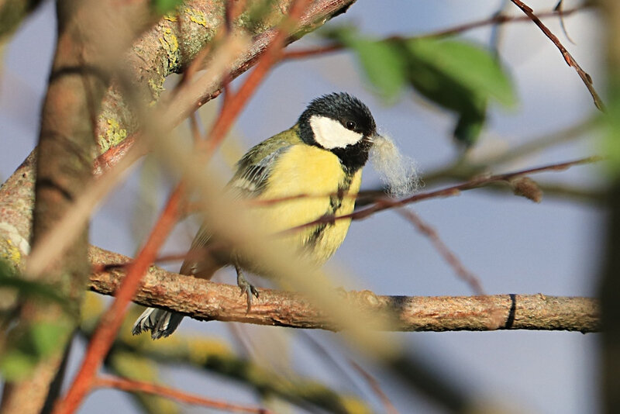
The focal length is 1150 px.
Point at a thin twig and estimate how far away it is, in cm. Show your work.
Position in the image: (442, 193)
Edges: (284, 230), (601, 158)
Size in the image = √((601 - 284)² + (230 - 158)²) = 325 px
True size ≈ 12.8 cm
Depth = focal length · true size / size in the image = 1150 · 12.8 / 325 = 45.3 cm
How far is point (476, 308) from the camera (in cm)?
66.3
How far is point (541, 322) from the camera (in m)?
0.667
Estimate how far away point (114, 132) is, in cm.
63.5
